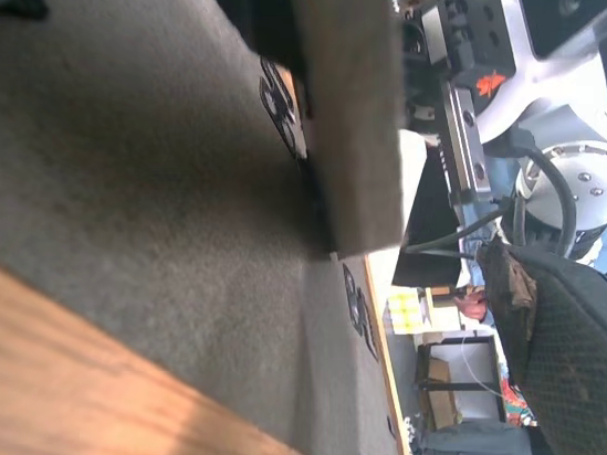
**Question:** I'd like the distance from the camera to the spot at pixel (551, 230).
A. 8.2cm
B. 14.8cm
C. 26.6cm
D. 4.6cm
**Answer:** C

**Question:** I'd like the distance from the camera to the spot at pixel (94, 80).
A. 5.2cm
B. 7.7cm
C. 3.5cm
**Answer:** B

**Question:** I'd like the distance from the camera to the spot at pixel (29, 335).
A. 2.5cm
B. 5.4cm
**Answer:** B

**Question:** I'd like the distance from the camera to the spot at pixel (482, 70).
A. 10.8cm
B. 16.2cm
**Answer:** B

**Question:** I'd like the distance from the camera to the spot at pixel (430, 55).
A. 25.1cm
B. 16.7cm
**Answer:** B

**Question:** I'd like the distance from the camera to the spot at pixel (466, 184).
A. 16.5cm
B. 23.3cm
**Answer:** A

